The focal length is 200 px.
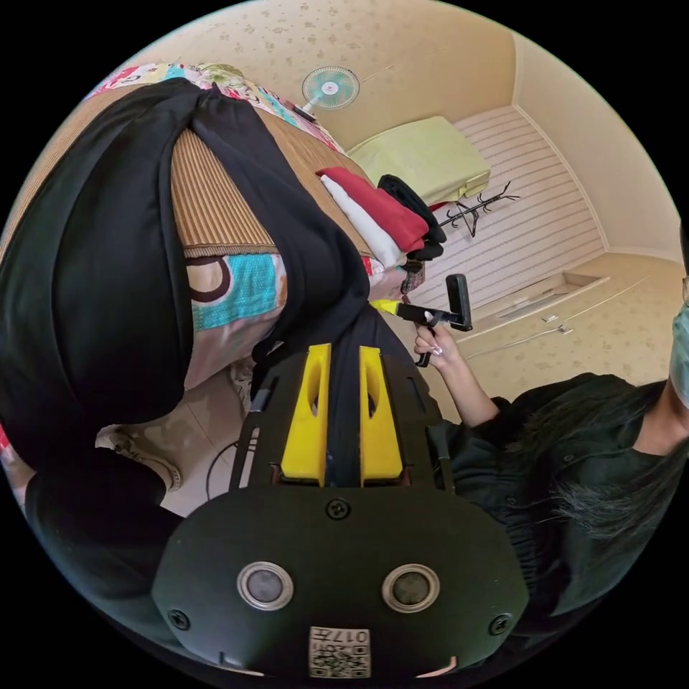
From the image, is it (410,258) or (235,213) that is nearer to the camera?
(235,213)

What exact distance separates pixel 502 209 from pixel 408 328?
1793 millimetres

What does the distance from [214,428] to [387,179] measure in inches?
46.85

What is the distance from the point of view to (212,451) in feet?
1.925

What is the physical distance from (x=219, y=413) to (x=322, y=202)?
31.06 inches

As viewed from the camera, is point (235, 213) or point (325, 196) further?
point (325, 196)

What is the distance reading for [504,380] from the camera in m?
0.820

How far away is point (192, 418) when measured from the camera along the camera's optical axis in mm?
575

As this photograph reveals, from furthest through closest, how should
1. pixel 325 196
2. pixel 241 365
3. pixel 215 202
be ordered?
pixel 241 365 → pixel 325 196 → pixel 215 202

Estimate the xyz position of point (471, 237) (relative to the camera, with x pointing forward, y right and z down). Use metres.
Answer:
(1.748, 1.345, -1.244)

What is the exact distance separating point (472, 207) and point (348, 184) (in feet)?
6.259

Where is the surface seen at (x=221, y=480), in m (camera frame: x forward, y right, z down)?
(0.565, -0.464, 0.471)

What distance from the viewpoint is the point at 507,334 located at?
1.155 meters

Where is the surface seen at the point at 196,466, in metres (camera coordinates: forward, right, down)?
(0.521, -0.532, 0.400)

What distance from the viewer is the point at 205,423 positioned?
604 millimetres

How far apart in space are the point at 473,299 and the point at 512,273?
22.27 inches

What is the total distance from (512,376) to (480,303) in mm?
1577

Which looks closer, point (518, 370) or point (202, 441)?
point (202, 441)

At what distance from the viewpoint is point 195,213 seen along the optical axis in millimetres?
176

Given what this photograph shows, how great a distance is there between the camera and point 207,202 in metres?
0.191

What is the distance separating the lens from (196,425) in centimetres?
57.6

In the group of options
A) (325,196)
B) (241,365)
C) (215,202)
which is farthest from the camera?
(241,365)

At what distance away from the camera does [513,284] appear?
5.626ft
